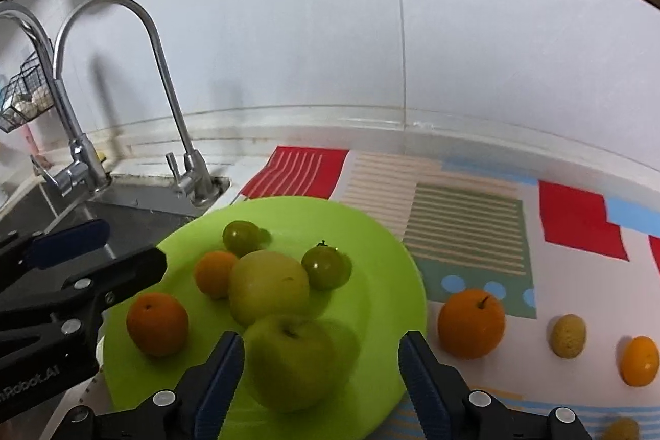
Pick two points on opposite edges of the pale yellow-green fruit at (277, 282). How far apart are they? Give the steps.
Actual size ≈ 4.6 cm
Opposite edges: (227, 293), (306, 276)
Apparent size = √((306 − 227)² + (293 − 276)²) = 81 px
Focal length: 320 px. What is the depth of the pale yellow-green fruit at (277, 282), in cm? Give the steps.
Distance from the camera = focal length × actual size ÷ apparent size = 320 × 4.6 ÷ 81 = 18.2 cm
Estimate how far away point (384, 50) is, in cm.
26.1
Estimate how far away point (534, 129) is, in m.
0.253
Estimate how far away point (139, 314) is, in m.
0.166
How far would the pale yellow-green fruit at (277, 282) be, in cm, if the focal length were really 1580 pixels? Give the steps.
Distance from the camera = focal length × actual size ÷ apparent size = 1580 × 4.6 ÷ 81 = 89.7 cm
